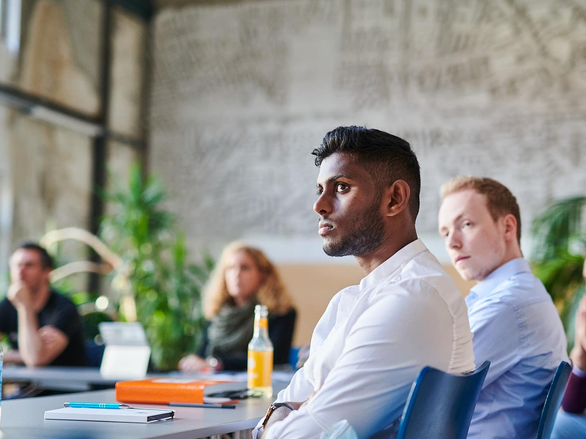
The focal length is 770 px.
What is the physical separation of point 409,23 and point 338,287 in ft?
8.92

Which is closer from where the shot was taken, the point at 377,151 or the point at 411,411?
the point at 411,411

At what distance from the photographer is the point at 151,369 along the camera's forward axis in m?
3.80

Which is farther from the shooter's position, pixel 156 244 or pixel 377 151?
pixel 156 244

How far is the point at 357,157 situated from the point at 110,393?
104cm

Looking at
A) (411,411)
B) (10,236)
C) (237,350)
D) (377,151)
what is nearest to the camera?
(411,411)

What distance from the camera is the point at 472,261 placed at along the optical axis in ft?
6.97

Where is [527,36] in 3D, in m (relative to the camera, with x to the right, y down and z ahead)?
(2.19, -1.71, 7.22)

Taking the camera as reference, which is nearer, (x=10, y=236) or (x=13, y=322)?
(x=13, y=322)

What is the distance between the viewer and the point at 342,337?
1320 millimetres

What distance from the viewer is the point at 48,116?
7275mm

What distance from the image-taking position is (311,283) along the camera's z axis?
23.9ft

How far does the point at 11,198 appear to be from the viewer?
692cm

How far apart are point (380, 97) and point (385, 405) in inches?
262

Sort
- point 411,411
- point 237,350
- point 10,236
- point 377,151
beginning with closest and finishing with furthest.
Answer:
point 411,411, point 377,151, point 237,350, point 10,236

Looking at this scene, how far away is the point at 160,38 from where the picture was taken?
8.54 metres

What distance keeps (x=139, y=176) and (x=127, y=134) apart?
1.21 meters

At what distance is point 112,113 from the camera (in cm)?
812

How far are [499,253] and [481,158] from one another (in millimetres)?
5323

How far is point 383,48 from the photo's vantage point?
7.71m

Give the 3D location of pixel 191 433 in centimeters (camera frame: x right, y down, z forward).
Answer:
(-18, 39, 141)

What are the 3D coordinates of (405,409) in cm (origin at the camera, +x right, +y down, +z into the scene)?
(17, 29, 117)

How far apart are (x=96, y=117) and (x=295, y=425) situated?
7.10 metres
